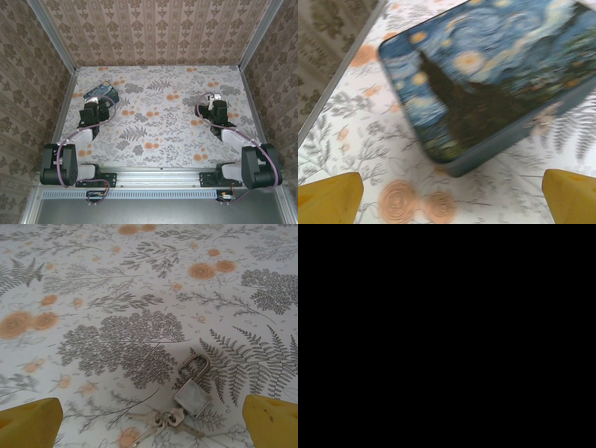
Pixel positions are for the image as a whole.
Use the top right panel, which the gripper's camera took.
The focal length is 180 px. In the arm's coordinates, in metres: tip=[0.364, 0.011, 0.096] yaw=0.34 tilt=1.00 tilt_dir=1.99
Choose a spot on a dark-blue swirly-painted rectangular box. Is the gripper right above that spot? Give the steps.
Dark-blue swirly-painted rectangular box: at (484, 79)
Going straight down, the gripper lands at: (463, 196)
Offset right in the picture: about 0.024 m
Offset up in the picture: about 0.068 m
Picture right, in the arm's axes = (cos(yaw), sin(yaw)) = (cos(0.34), sin(0.34)) = (0.943, 0.333)
Picture up, in the arm's axes = (-sin(yaw), cos(yaw)) = (-0.333, 0.943)
Move = offset right * picture right + offset up * picture up = 0.024 * (0.943, 0.333) + 0.068 * (-0.333, 0.943) = (0.000, 0.072) m
New position = tip + move = (0.364, 0.011) + (0.000, 0.072) = (0.364, 0.083) m
Distance to move = sqrt(0.000^2 + 0.072^2) = 0.072 m
Lined up (within 0.02 m)? 0.072 >= 0.02, so no
